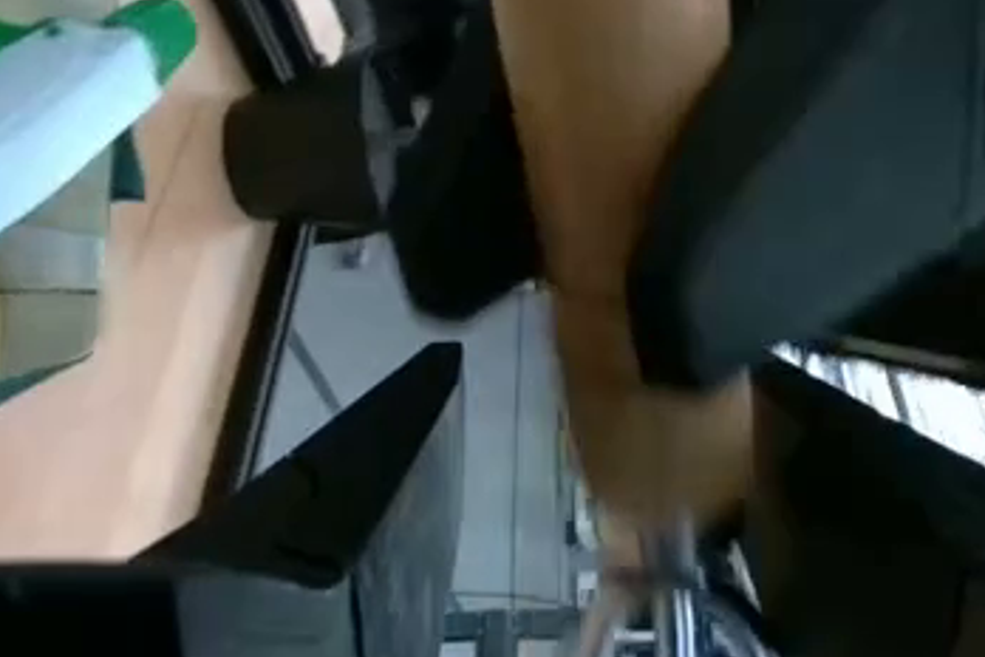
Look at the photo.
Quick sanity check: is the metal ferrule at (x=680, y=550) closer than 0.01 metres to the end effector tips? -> nope
